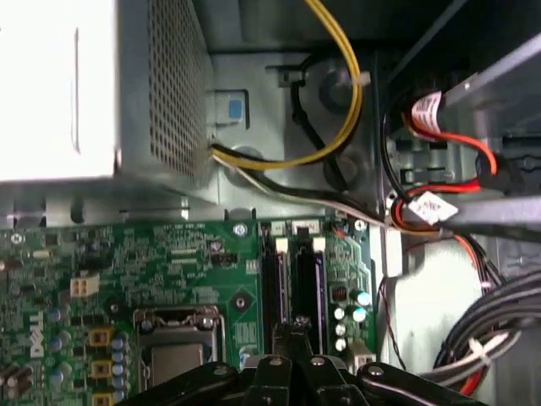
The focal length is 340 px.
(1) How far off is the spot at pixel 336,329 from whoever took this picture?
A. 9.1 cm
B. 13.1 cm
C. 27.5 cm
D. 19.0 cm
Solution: D. 19.0 cm
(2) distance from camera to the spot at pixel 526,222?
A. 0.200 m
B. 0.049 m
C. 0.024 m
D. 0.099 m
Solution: D. 0.099 m
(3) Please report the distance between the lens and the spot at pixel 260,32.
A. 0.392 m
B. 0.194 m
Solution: B. 0.194 m
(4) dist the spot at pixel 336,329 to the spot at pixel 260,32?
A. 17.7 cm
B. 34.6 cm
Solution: A. 17.7 cm
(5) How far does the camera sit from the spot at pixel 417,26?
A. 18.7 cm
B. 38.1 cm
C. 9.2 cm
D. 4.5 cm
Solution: A. 18.7 cm
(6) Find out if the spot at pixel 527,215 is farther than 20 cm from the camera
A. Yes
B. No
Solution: B. No
